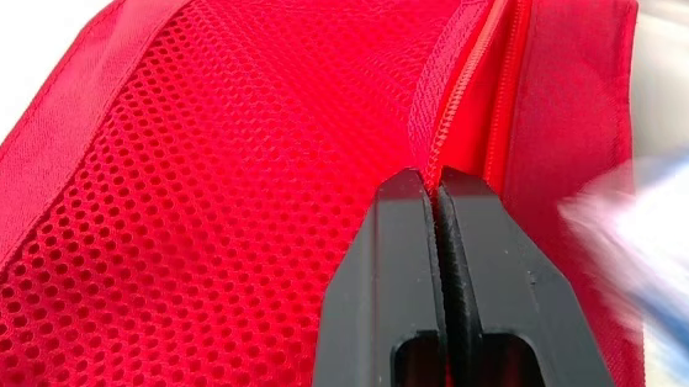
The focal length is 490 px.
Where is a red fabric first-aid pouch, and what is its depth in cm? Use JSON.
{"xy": [386, 6], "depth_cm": 15.6}
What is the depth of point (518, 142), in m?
0.12
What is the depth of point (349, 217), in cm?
11.5
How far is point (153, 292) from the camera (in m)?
0.11
